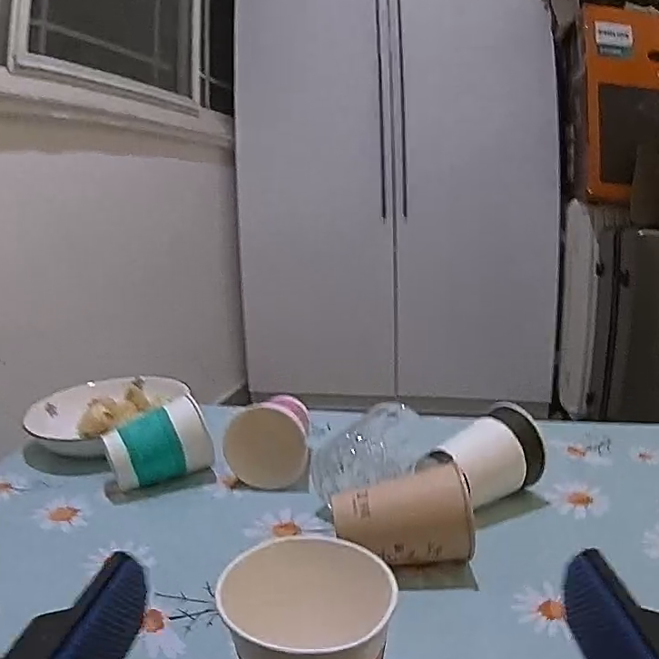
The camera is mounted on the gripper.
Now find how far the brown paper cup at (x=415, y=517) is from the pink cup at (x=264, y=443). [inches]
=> 7.0 inches.
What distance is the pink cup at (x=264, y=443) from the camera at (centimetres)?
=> 47.7 centimetres.
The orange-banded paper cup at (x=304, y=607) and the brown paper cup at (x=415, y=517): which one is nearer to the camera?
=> The orange-banded paper cup.
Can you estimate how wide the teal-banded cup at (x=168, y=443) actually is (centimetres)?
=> 6.4 centimetres.
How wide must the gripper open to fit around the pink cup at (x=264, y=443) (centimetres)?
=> 7.4 centimetres.
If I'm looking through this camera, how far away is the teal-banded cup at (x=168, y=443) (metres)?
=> 0.474 metres.
